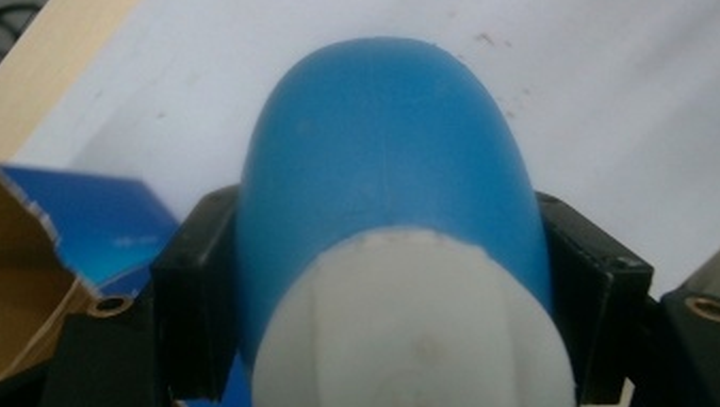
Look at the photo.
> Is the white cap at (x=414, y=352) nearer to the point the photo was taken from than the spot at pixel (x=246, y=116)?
yep
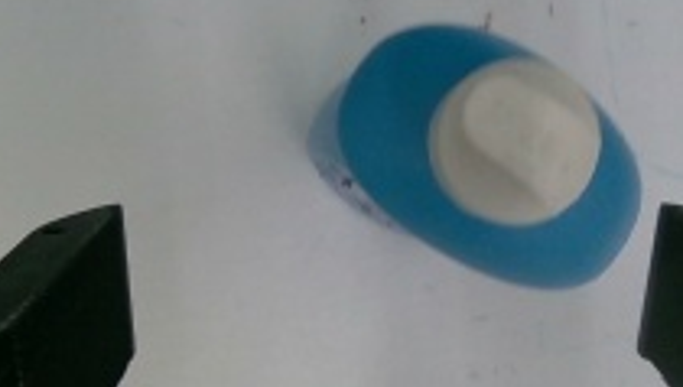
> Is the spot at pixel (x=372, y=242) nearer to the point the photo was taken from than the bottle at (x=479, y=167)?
nope
